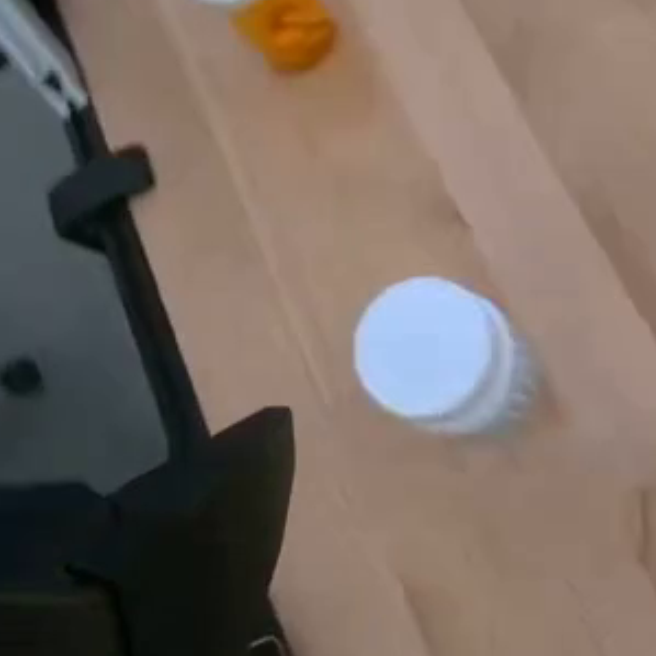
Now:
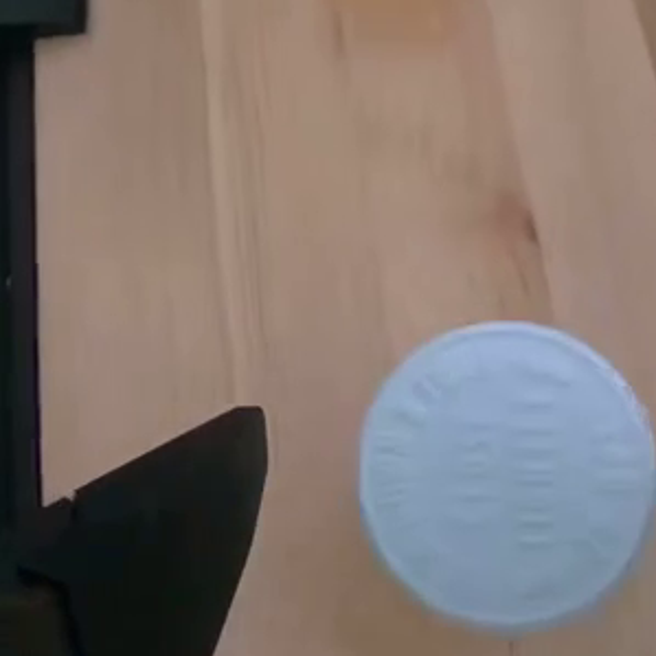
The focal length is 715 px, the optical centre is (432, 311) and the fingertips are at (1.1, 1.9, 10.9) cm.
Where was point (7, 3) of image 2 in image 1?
[106, 183]
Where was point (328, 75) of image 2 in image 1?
[308, 160]
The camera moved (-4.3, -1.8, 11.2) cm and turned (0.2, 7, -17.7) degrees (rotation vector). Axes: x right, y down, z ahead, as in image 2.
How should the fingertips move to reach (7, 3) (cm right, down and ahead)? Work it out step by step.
In image 1: (106, 183)
Lens distortion: small
With the camera's turn undone = (106, 183) rotated by (-0.2, -7, 17.7) degrees = (55, 65)
Disparity in y = 65 - 3 = 62 px
Pixels from centre = 65 - 311 = -246 px
Depth = (focal length * move down - pixels from centre * move ahead) / disparity = (715 * (-1.8) - (-246) * 11.2) / 62 = (-1287 - (-2755.2)) / 62 = 1468.2 / 62 = 23.7 cm
Right of the camera: about -14.2 cm
Down from the camera: about -10.4 cm
Offset = (right, down, depth) - fingertips = (-14.2, -10.4, 23.7) - (1.1, 1.9, 10.9) = (-15.3, -12.3, 12.8) cm
Is that point where the fingertips would close? no
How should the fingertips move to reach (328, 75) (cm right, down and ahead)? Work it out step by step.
In image 1: (308, 160)
Lens distortion: small
With the camera's turn undone = (308, 160) rotated by (-0.2, -7, 17.7) degrees = (271, 114)
Disparity in x = 271 - 328 = -57 px
Pixels from centre = 271 - 432 = -161 px
Depth = (focal length * move right - pixels from centre * move ahead) / disparity = (715 * (-4.3) - (-161) * 11.2) / (-57) = (-3074.5 - (-1803.2)) / (-57) = -1271.3 / (-57) = 22.3 cm
Right of the camera = (x - centre x) * depth / focal length = (328 - 432) * 22.3 / 715 = -3.2 cm
Down from the camera = (y - centre y) * depth / focal length = (75 - 311) * 22.3 / 715 = -7.4 cm
Offset = (right, down, depth) - fingertips = (-3.2, -7.4, 22.3) - (1.1, 1.9, 10.9) = (-4.3, -9.3, 11.4) cm
Is that point where the fingertips would close? no
